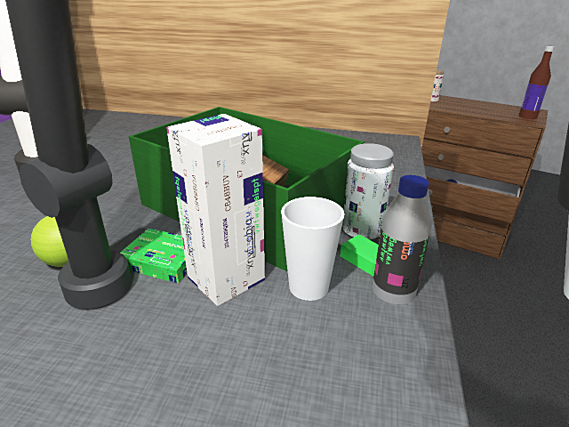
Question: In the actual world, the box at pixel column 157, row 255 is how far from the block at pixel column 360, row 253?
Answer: 0.264 metres

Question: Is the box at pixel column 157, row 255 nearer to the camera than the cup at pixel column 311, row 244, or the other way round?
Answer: It's the cup.

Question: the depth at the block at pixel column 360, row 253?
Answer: Estimated at 0.542 metres.

